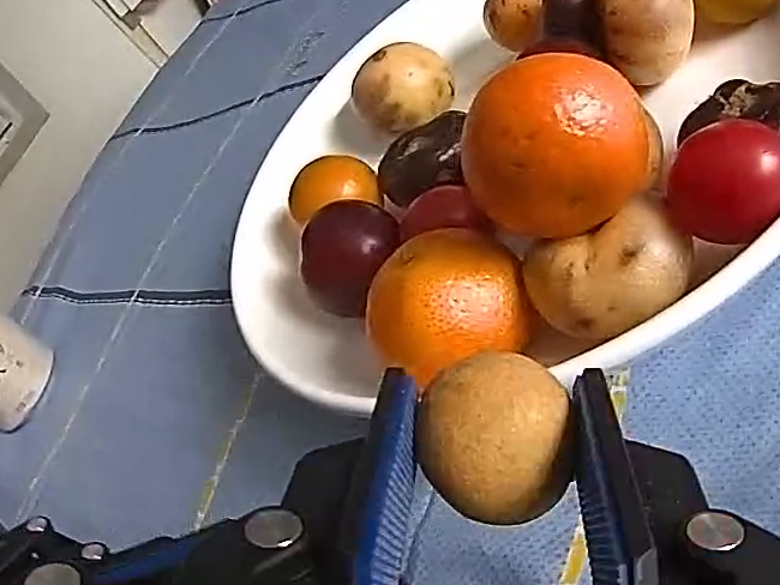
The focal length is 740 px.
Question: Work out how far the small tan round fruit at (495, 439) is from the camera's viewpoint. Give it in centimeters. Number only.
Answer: 11.1

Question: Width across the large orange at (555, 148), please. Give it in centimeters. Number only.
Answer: 4.4

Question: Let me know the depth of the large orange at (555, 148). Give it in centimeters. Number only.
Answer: 16.4

